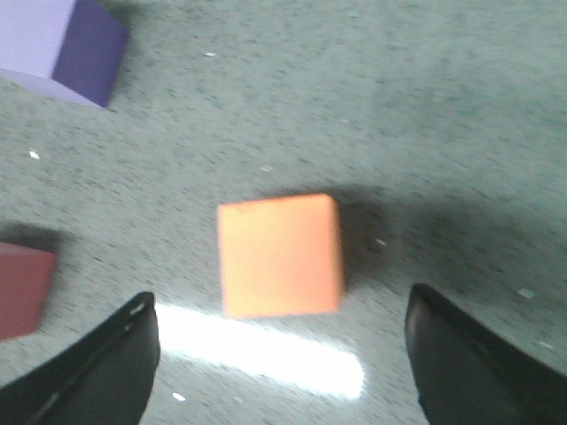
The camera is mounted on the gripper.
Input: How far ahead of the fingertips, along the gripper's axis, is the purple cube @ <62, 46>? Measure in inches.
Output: 7.2 in.
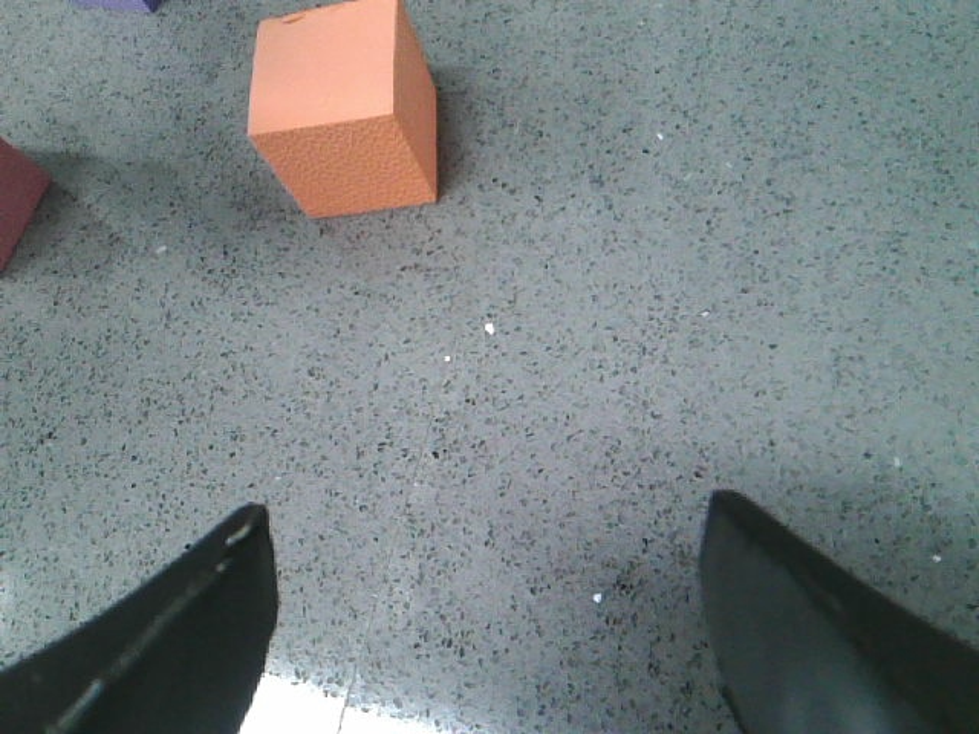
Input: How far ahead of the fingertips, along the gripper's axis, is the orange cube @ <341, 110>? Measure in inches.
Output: 7.9 in.
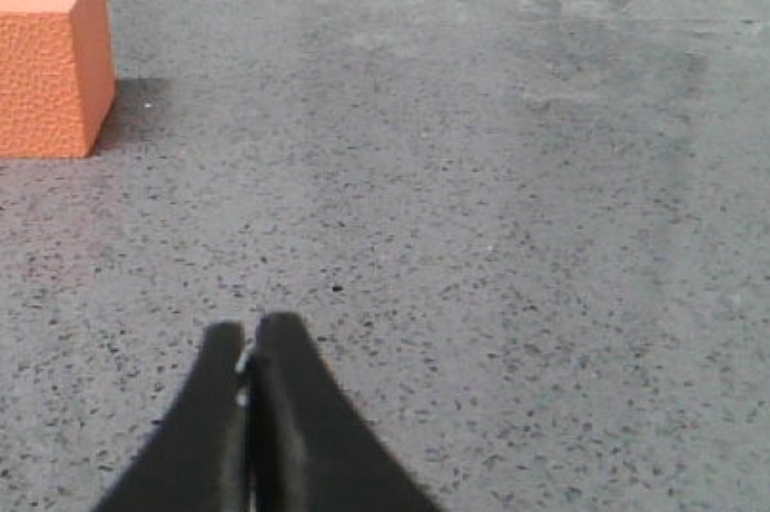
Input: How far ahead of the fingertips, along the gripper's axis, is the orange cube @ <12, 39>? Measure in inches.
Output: 9.2 in.
